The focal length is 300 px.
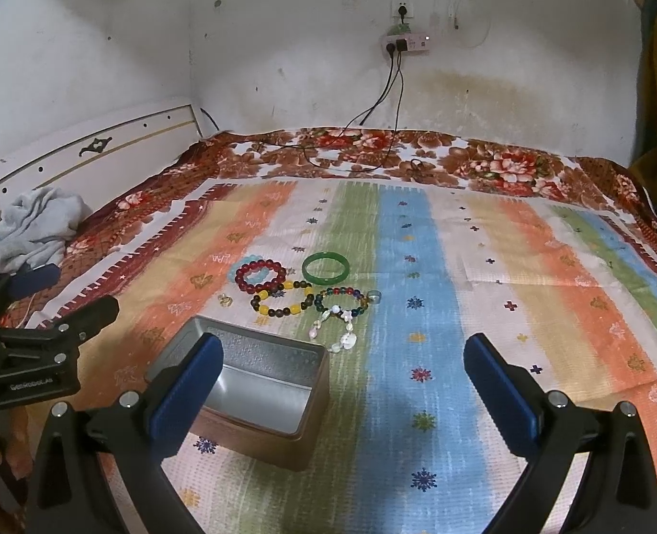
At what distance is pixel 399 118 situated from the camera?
1.036 metres

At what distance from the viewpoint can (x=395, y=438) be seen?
22.5cm

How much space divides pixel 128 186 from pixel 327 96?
2.774 ft

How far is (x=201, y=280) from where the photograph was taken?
432 mm

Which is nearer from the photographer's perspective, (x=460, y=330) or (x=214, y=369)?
(x=214, y=369)

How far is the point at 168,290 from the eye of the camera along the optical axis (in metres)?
0.411

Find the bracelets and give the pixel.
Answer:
(298, 290)

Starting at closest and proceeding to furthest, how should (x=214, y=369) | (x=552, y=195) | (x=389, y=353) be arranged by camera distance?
1. (x=214, y=369)
2. (x=389, y=353)
3. (x=552, y=195)

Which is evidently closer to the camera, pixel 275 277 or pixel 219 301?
pixel 219 301

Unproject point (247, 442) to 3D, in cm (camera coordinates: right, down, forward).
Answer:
(-6.4, 13.6, 19.3)

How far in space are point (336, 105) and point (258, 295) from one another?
0.975 meters

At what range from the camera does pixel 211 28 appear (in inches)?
37.34

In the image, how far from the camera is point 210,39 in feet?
3.225

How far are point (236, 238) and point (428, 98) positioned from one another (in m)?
0.918

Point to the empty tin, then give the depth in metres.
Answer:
(250, 391), 0.274 metres

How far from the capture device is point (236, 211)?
64.2cm

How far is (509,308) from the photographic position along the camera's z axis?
1.165ft

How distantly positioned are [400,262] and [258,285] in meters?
0.225

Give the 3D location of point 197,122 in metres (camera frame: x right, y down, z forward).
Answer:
(-0.630, -0.671, 1.174)
